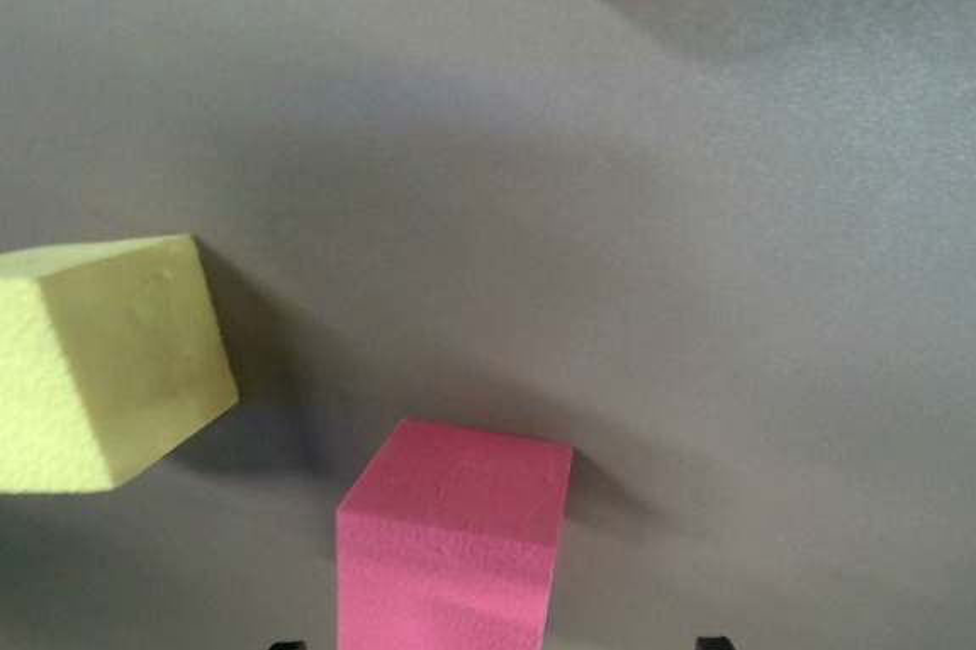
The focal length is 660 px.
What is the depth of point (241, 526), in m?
0.253
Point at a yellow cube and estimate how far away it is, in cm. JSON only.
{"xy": [114, 370], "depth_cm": 17.8}
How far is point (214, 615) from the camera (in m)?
0.273
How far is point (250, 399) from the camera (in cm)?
23.0
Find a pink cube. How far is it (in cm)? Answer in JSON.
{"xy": [450, 520], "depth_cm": 17.8}
